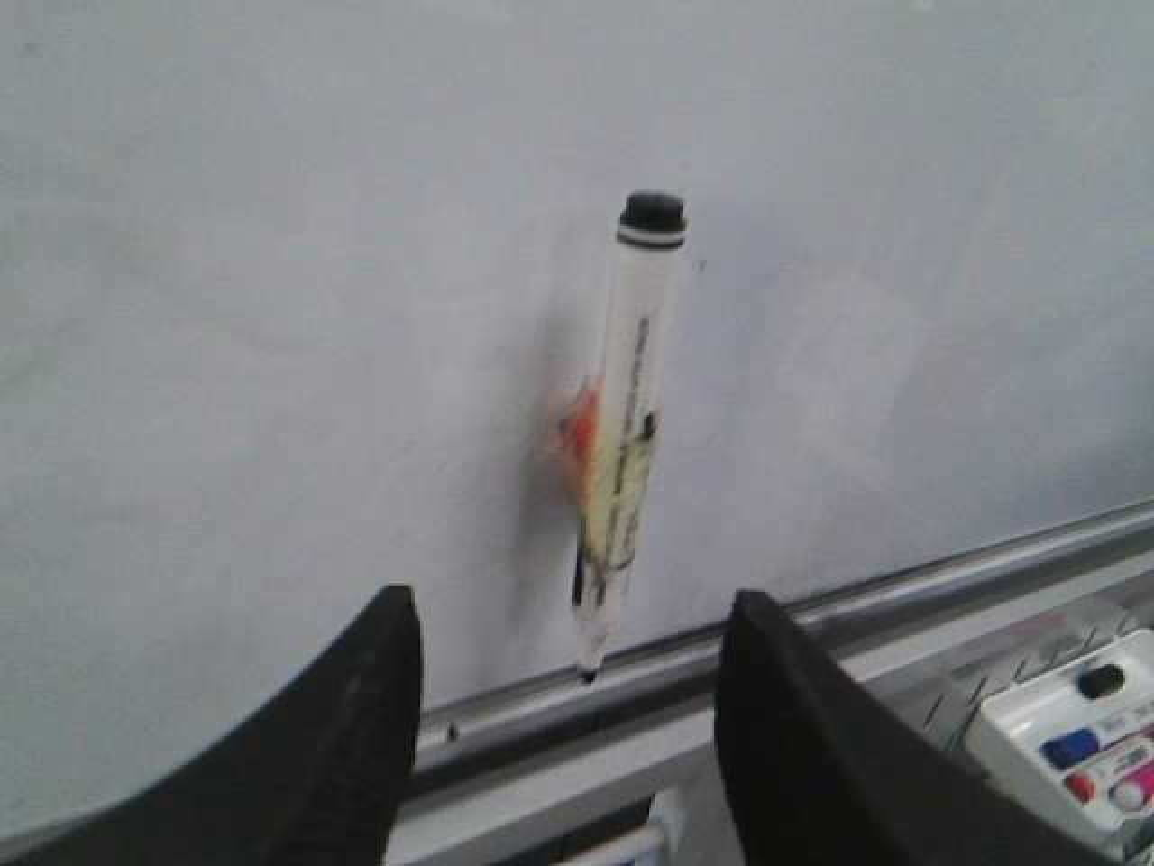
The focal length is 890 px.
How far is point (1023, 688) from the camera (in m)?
0.53
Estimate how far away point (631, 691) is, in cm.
29.7
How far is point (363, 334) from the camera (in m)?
0.19
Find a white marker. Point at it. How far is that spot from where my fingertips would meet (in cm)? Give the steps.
Where the fingertips would meet: at (575, 650), depth ≈ 11.6 cm
White marker: at (651, 226), depth ≈ 18.9 cm
Ahead = object depth − fingertip depth = 18.9 − 11.6 = 7.3 cm
Right of the fingertips ≈ 1.6 cm
Down from the fingertips ≈ -6.9 cm
Total distance = √(ahead² + right² + down²) = √(7.3² + 1.6² + (-6.9)²) = 10.2 cm
